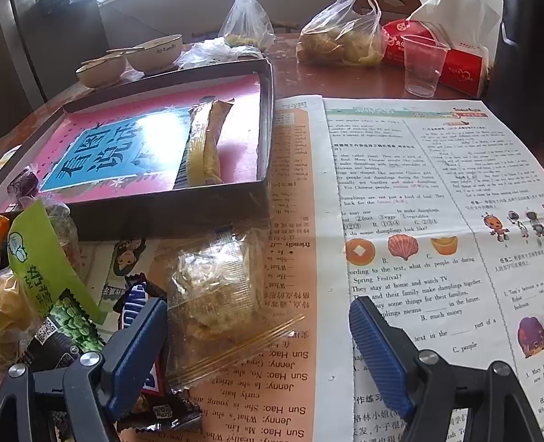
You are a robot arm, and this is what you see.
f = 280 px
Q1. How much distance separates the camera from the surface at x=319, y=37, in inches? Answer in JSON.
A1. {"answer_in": 13.9}

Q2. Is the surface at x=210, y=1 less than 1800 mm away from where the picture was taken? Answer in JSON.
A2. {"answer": true}

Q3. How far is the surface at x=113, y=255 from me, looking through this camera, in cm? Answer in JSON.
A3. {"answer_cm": 16.2}

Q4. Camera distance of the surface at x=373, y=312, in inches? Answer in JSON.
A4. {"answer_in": 3.8}

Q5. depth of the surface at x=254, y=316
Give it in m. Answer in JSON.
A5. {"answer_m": 0.113}

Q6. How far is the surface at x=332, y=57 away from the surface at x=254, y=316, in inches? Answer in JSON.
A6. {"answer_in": 15.5}

